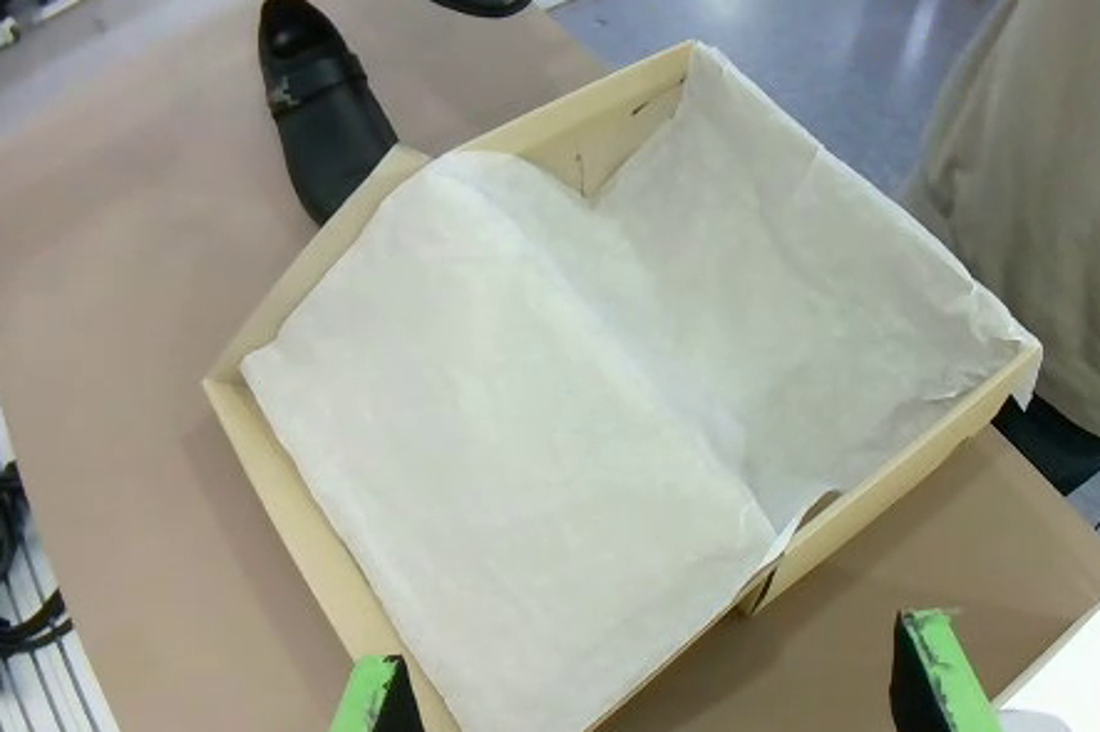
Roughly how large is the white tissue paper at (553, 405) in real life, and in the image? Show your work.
Real size ≈ 39.8 cm
Opposite edges: (362, 572), (835, 162)
Apparent size = √((835 − 362)² + (572 − 162)²) = 626 px
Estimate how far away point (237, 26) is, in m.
0.816
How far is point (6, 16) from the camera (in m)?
2.178
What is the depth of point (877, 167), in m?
2.030
